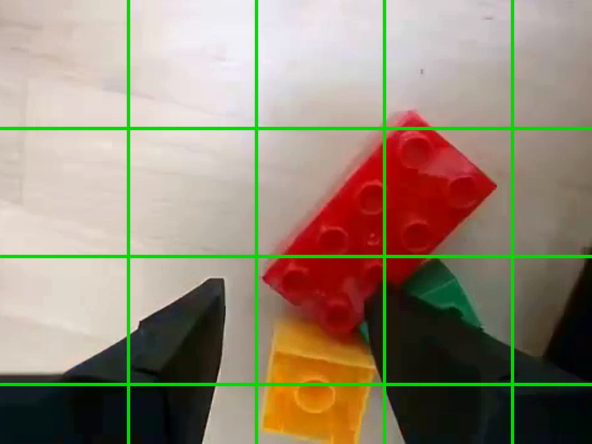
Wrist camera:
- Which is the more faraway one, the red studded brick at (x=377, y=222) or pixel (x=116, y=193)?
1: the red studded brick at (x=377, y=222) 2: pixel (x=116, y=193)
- 2
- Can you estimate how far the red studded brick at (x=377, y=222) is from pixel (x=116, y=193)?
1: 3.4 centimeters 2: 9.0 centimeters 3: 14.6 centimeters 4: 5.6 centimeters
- 2
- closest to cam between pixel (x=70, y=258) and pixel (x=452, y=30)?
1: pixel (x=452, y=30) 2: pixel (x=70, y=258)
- 1
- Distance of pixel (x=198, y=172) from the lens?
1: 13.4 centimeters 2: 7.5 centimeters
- 1
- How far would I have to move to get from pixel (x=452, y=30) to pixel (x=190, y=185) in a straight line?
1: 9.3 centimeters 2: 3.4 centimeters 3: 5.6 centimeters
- 1
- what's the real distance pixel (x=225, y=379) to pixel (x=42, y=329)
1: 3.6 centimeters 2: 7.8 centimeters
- 2
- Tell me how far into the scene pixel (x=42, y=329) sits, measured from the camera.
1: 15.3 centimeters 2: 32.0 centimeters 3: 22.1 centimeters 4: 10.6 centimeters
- 1
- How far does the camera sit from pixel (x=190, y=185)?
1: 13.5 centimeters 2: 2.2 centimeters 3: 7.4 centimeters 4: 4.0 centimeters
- 1
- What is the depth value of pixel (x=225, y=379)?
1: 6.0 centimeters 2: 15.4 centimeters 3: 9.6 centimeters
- 2
